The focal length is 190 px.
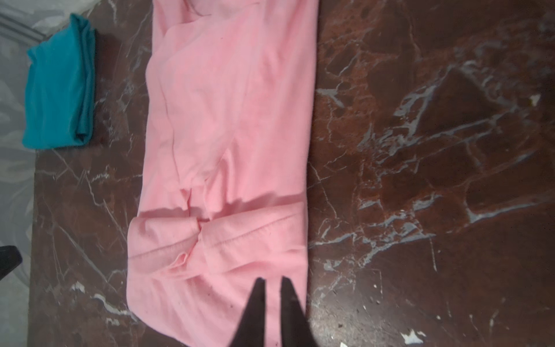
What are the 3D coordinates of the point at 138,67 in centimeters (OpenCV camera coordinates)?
(-19.4, -14.8, 28.8)

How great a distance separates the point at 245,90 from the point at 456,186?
187 mm

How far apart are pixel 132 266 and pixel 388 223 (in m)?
0.281

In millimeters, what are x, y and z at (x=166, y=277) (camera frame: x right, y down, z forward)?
(-113, 104, 212)

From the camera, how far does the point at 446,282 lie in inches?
5.26

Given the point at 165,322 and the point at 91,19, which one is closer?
the point at 165,322

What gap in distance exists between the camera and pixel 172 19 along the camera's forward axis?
9.56 inches

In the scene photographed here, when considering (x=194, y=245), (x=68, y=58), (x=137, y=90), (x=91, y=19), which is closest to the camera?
(x=194, y=245)

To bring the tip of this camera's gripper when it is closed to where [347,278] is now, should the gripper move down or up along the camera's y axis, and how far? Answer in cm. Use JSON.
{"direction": "down", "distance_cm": 2.9}

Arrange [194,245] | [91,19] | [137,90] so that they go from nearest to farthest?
1. [194,245]
2. [137,90]
3. [91,19]

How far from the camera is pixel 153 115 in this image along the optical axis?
25.7cm

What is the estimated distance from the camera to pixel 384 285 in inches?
5.86

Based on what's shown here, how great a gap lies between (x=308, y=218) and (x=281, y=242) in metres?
0.033

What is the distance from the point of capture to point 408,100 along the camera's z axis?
0.146m

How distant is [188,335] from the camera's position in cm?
21.4

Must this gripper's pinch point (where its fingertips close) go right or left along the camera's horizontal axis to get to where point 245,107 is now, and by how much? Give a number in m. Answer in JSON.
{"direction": "left", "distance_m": 0.024}

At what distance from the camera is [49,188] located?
40.5 cm

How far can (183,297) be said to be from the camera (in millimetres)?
210

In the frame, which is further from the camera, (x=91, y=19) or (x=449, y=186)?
(x=91, y=19)

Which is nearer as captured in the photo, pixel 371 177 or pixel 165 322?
pixel 371 177

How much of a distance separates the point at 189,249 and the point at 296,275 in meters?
0.112

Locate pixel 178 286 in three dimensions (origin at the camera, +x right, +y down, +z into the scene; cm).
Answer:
(-10.1, 11.5, 21.3)

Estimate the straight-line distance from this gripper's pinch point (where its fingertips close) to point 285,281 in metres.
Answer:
0.010

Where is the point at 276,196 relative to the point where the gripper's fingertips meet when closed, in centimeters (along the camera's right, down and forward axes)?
(0.6, -3.2, 8.2)

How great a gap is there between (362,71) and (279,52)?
7.6 centimetres

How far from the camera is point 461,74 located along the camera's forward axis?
13.3 centimetres

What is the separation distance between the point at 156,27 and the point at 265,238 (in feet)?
0.951
